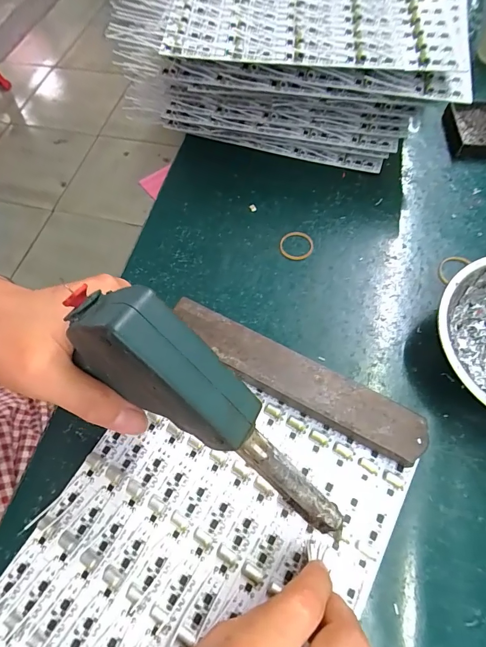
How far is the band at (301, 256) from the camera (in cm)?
32.9
